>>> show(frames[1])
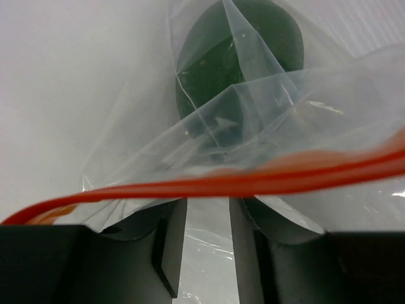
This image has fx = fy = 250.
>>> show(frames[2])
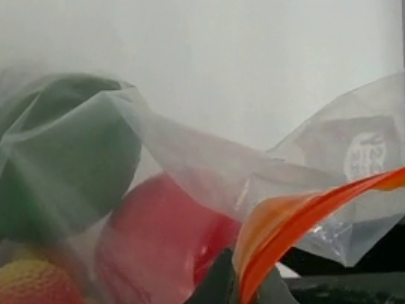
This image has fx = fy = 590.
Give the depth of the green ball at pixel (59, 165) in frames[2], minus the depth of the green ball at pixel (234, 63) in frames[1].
137 mm.
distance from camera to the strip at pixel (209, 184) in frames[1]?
174 mm.
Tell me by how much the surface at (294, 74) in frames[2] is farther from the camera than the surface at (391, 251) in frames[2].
298 mm.
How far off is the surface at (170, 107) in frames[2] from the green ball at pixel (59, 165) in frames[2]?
109 mm.
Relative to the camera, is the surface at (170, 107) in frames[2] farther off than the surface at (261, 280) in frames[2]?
Yes.
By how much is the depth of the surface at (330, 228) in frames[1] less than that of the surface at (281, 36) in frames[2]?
300 mm.
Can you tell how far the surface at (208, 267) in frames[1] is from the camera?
192 mm.
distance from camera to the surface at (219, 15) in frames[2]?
430 mm.
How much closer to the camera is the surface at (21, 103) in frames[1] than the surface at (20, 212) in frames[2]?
114 mm.
